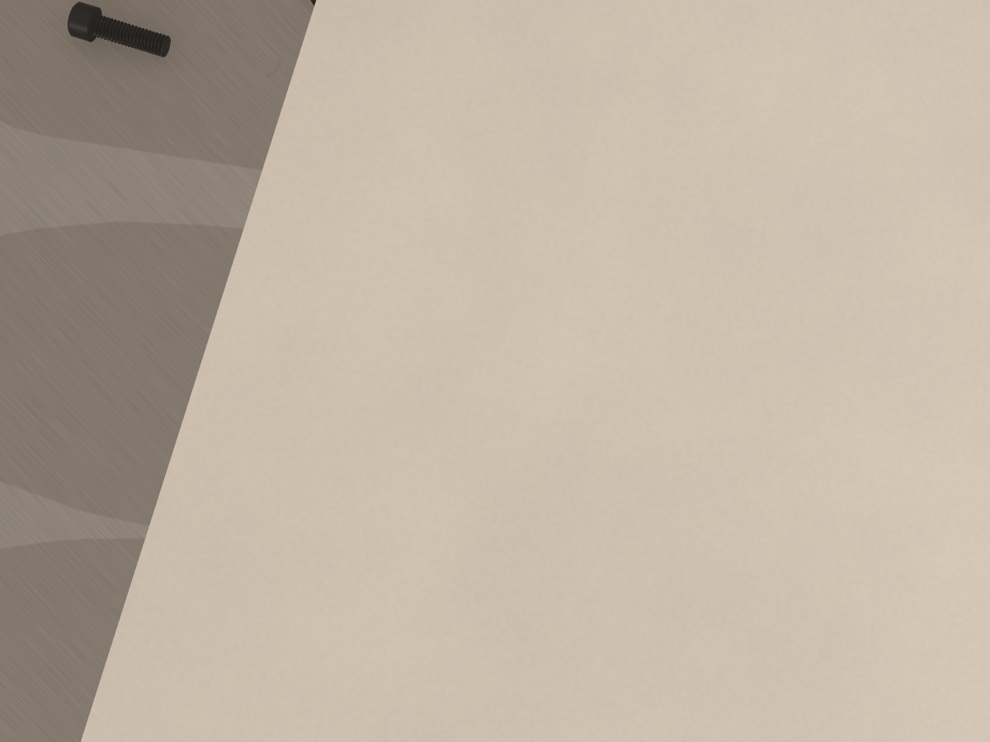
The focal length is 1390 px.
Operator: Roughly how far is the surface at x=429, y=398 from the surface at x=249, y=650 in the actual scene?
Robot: About 0.043 m
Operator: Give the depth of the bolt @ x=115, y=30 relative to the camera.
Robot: About 0.364 m
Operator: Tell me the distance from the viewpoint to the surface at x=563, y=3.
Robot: About 0.199 m
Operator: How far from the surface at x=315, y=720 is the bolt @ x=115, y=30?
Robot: About 0.232 m
